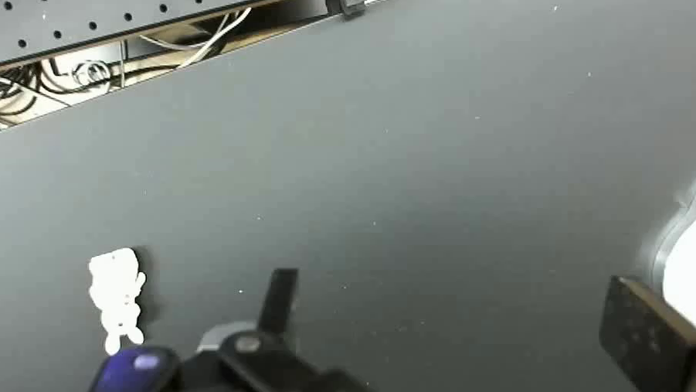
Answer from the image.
- Camera distance of pixel (x=258, y=52)?
- 506 millimetres
- Please tell me the depth of pixel (x=137, y=198) as seen from the camera.
- 519 millimetres
- Tell me the distance between the camera and pixel (x=343, y=197).
- 538 millimetres
- In this photo, does pixel (x=317, y=337) lie less than 400 millimetres from the point the shot was taken from? Return a boolean.
- false
- Could you estimate how far pixel (x=428, y=117) is from the camera?
- 531 millimetres
- What distance is pixel (x=381, y=1) from the camera at?
- 508 millimetres
- distance from camera to pixel (x=317, y=79)?
- 515 millimetres
- What's the length of the vector from pixel (x=258, y=52) to pixel (x=343, y=197)?
- 151 millimetres
